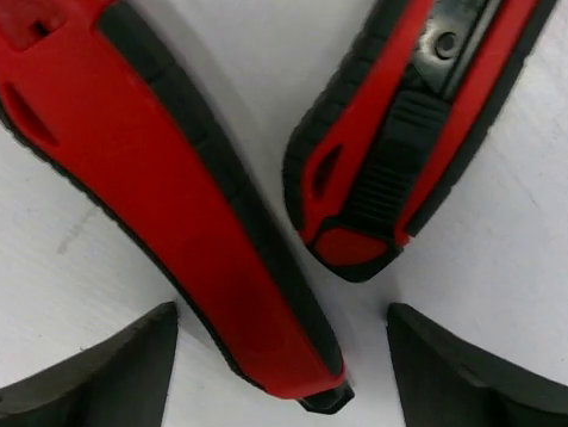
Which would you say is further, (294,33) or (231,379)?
(231,379)

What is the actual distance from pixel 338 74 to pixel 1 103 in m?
0.073

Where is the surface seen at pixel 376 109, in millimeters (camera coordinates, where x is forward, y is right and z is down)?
(102, 20, -22)

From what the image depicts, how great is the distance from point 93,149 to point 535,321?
138 mm

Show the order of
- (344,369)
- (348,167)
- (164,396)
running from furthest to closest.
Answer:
(344,369)
(164,396)
(348,167)

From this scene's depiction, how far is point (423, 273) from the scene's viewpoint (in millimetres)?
140

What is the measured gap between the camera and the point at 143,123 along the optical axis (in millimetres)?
101

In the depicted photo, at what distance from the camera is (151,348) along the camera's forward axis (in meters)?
0.119

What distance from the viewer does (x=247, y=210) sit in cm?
11.6

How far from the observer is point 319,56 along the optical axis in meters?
0.112

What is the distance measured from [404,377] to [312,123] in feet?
0.239

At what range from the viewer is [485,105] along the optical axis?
101 mm

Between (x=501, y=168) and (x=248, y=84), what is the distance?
0.227ft

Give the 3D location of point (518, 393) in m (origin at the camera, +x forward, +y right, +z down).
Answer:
(0.073, 0.038, 0.029)

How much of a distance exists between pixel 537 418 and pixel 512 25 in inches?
2.87

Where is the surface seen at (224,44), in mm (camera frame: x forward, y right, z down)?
(112, -14, -39)

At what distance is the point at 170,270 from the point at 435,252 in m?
0.075

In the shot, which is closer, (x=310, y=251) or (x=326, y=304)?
(x=310, y=251)

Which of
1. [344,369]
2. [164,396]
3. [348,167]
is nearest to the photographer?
[348,167]

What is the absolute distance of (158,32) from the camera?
0.111m

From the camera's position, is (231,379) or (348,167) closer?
(348,167)

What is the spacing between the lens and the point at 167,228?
0.376 ft

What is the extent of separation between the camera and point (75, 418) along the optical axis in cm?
7.6
